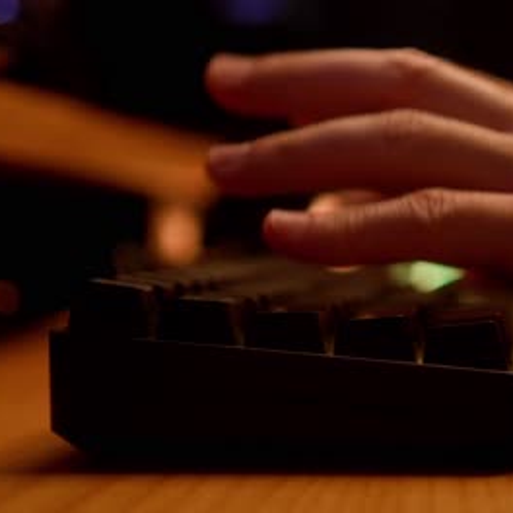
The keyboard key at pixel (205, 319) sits 342 millimetres from the camera.
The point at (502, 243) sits 390 millimetres from the camera.
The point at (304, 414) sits 340 millimetres from the camera.
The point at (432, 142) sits 419 millimetres from the camera.
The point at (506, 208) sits 391 millimetres from the camera.
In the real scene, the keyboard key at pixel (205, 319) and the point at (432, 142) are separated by 101 millimetres, point to point.
